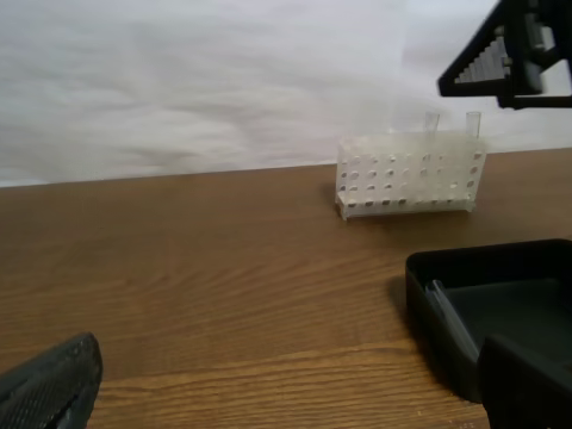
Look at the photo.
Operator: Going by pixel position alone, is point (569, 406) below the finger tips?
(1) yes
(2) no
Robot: (1) yes
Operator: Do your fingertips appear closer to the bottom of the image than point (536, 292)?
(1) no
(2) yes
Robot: (2) yes
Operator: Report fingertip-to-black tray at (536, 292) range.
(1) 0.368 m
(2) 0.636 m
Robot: (1) 0.368 m
